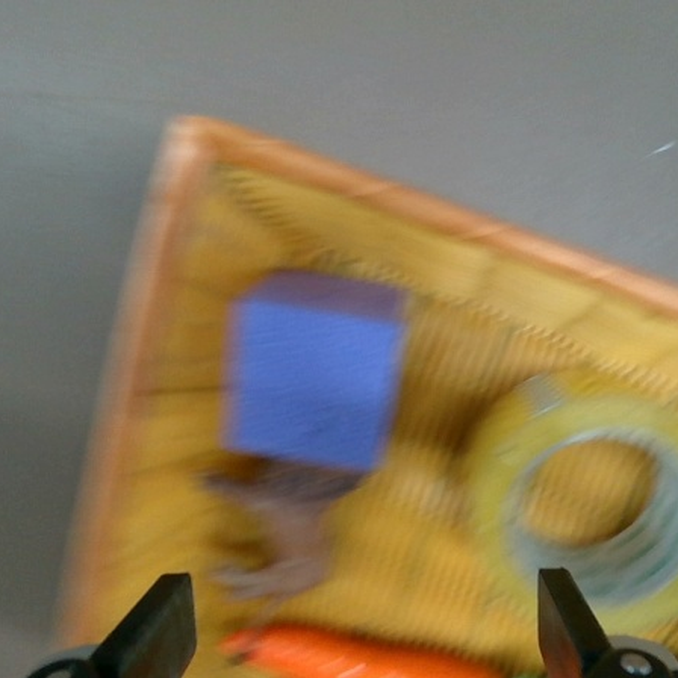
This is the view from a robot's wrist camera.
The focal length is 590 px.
Given a maximum fingertip travel of 0.079 m, is the tape within reach of the gripper?
[A] Yes [B] No
B
Relative to the yellow basket at <509, 306>, is the gripper on the right or the left in this photo?
[A] right [B] left
B
In the direction the gripper is pointing, would moving 0.054 m leave the fingertips short of the yellow basket at <509, 306>?
[A] No [B] Yes
B
